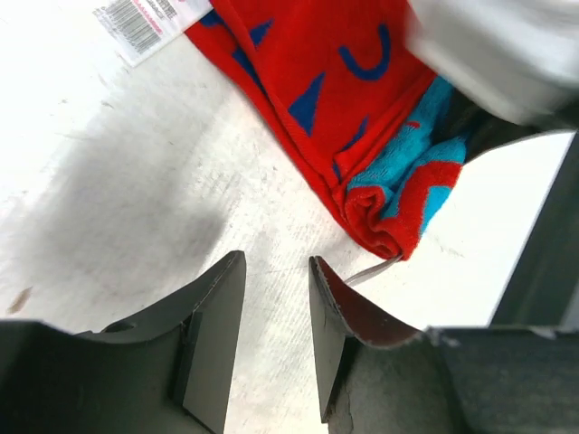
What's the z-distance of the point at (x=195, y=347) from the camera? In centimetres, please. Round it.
Estimated at 8 cm.

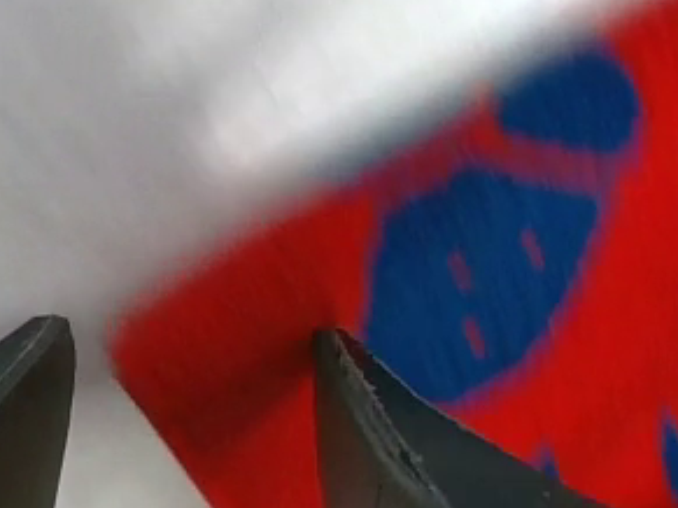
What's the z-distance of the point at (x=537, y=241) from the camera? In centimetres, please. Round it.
Estimated at 17 cm.

